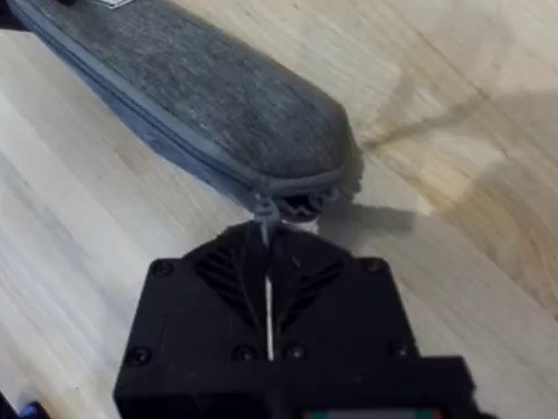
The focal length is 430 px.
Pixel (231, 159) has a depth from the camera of 213 mm.
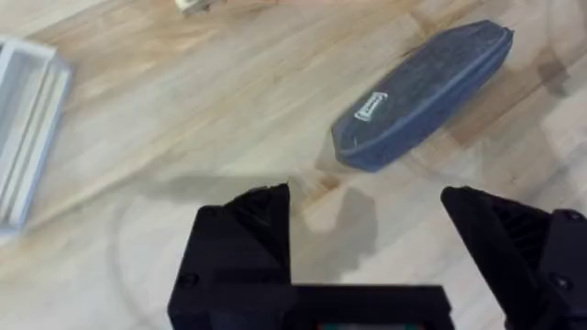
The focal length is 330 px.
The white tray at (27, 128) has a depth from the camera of 327 mm.
